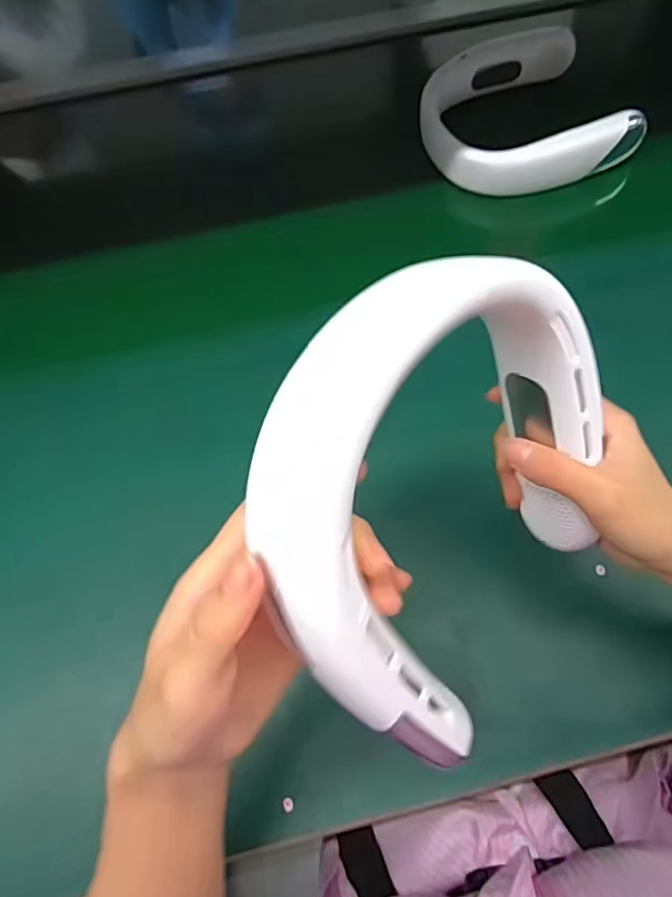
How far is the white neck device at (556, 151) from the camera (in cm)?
58.6
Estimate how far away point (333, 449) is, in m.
0.216
